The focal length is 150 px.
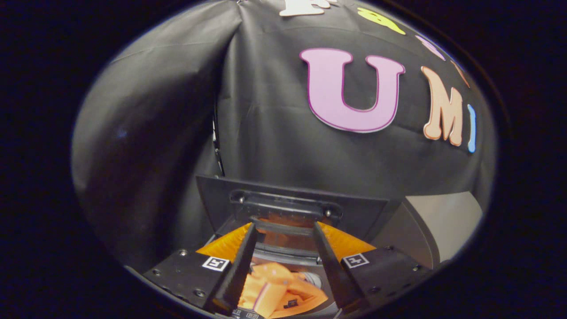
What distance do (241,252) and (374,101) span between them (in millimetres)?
445

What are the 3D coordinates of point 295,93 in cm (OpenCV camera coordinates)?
(2.4, -23.0, 36.1)

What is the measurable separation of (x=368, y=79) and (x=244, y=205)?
1.489 feet

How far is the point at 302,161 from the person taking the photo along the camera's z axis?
44.1 centimetres

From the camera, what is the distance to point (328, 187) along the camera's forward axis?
0.45m

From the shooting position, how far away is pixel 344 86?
0.31m

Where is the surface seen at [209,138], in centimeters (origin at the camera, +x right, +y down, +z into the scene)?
(-22.1, -8.8, 36.7)

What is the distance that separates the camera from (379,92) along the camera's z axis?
28.6 cm

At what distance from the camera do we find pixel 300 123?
39.8cm

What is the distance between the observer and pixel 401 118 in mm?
298

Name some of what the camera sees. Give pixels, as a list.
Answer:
- washing machine (438, 221)
- orange clothes (279, 290)

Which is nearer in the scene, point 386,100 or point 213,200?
point 213,200

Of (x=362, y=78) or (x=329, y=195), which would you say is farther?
(x=362, y=78)

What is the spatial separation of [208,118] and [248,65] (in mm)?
204

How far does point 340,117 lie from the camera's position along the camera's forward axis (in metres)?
0.36

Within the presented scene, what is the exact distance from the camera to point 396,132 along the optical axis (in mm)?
325

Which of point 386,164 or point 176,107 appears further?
point 386,164

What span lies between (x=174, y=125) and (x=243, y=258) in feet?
1.07
